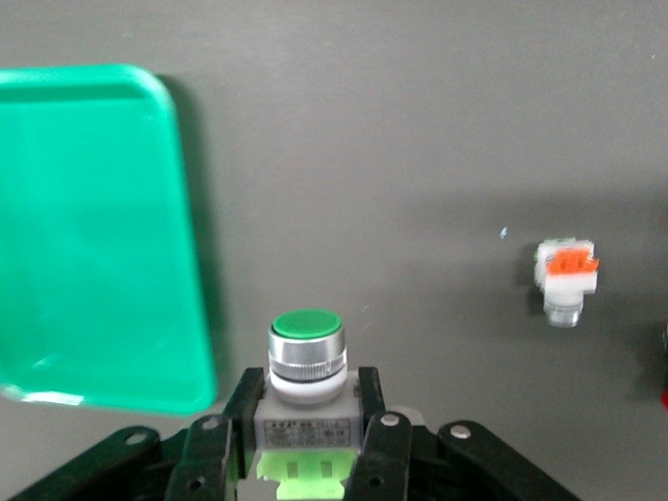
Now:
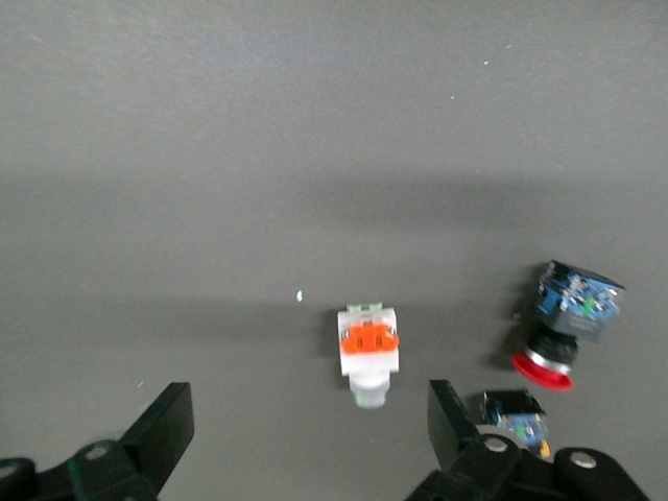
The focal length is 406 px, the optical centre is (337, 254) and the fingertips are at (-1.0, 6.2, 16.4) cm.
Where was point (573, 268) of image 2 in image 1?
out of view
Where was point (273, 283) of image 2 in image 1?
[481, 223]
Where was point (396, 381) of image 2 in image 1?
[587, 303]
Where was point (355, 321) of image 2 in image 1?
[558, 248]
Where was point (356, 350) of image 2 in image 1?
[559, 271]
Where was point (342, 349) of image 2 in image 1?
[546, 271]
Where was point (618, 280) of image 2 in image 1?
out of view
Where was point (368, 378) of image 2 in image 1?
[566, 298]
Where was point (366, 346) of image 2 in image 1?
[568, 268]
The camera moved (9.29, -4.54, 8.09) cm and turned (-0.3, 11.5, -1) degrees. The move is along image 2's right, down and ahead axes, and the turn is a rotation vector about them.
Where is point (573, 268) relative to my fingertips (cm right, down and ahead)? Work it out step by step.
Same point in image 1: out of view, so can't triangulate
Estimated depth ≈ 25.5 cm
Right of the camera ≈ 15.0 cm
Down from the camera ≈ 0.9 cm
From the fingertips = (right, down, depth) - fingertips = (15.0, 0.9, 25.5) - (-1.0, 6.2, 16.4) = (16.0, -5.3, 9.1) cm
Between the fingers? no
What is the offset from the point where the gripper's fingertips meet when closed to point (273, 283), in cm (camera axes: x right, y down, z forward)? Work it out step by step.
Same point in image 1: (481, 223)
Lens distortion: small
Corrected for the turn = (481, 223) rotated by (0.3, -11.5, 1) degrees = (395, 224)
Parallax in x = 395 - 273 = 122 px
Pixels from centre = 395 - 337 = 58 px
Depth = (focal length × move right - pixels from centre × move ahead) / parallax = (406 × 9.29 - 58 × 8.09) / 122 = (3771.74 - 469.22) / 122 = 3302.52 / 122 = 27.1 cm
Right of the camera = (x - centre x) × depth / focal length = (273 - 337) × 27.1 / 406 = -4.3 cm
Down from the camera = (y - centre y) × depth / focal length = (283 - 254) × 27.1 / 406 = 1.9 cm
From the fingertips = (right, down, depth) - fingertips = (-4.3, 1.9, 27.1) - (-1.0, 6.2, 16.4) = (-3.3, -4.3, 10.7) cm
Between the fingers? no
